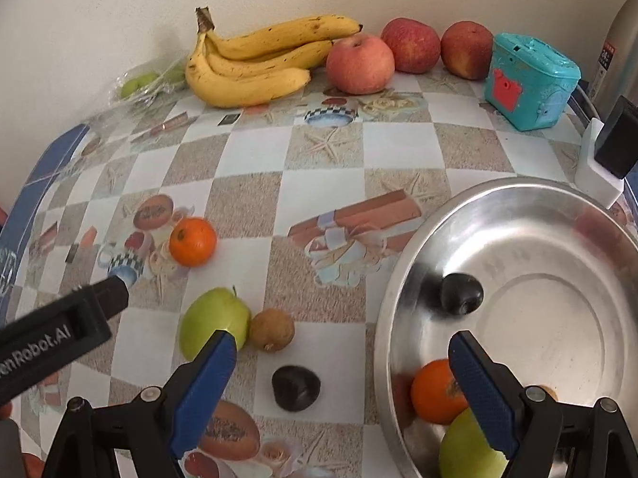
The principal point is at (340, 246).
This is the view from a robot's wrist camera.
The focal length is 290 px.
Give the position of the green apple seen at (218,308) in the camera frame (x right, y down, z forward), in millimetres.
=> (-66, 30, 148)
